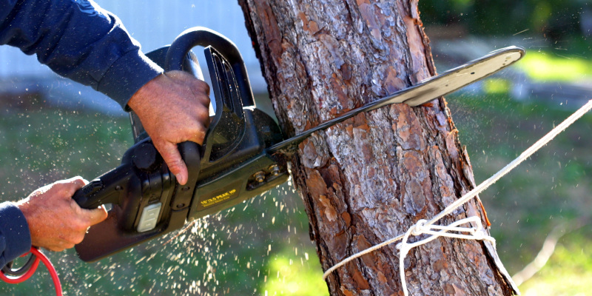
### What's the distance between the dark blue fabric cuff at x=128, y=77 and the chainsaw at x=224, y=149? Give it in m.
Just about 0.178 metres.

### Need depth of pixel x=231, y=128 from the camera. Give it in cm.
Close to 115.9 centimetres.

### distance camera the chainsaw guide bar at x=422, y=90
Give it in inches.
Roughly 42.2 inches.

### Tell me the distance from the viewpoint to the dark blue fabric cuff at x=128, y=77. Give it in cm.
Around 116.5 centimetres.

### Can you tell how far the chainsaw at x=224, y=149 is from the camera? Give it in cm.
Around 117.8 centimetres.

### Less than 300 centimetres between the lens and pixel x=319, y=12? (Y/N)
Y

